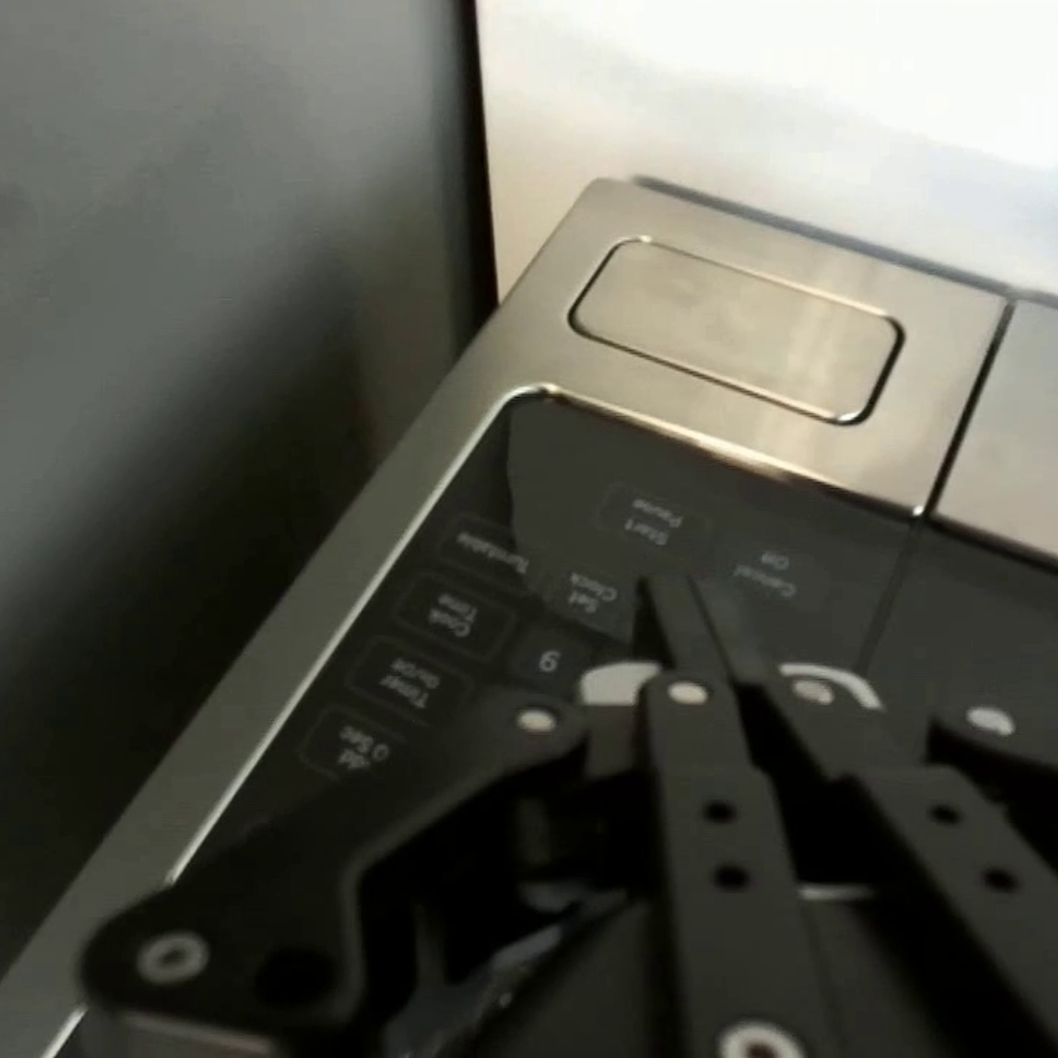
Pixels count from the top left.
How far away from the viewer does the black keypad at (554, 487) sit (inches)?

8.2 inches.

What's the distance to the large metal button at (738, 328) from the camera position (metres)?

0.224 metres.

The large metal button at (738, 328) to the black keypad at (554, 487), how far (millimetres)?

55 millimetres.

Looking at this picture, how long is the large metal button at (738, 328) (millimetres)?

64 millimetres.

